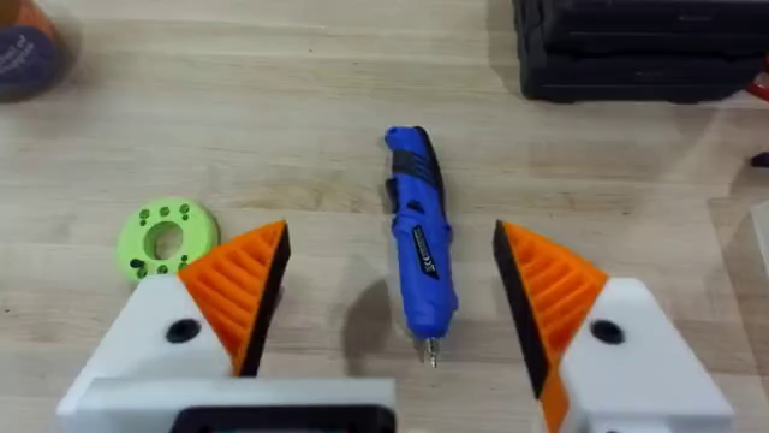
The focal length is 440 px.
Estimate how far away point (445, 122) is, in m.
0.474
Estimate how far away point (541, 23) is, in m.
0.435
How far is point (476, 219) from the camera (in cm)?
43.9
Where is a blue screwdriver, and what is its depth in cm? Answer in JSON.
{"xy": [415, 184], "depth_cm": 41.1}
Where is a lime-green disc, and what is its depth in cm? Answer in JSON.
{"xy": [174, 211], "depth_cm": 42.1}
